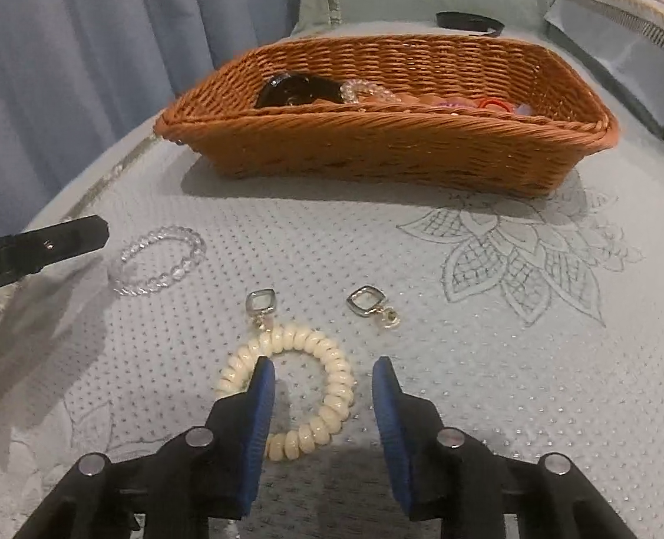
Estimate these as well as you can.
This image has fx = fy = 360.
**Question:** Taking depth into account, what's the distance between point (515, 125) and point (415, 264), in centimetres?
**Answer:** Roughly 8.2 cm in a straight line.

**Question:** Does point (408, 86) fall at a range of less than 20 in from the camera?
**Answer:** Yes

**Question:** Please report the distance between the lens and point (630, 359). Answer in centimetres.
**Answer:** It's roughly 11.7 cm from the lens.

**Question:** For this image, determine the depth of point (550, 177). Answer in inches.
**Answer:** 6.8 in, roughly.

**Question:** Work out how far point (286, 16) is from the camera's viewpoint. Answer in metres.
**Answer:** About 0.939 m.

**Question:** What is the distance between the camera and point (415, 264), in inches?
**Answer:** Roughly 6.8 in.

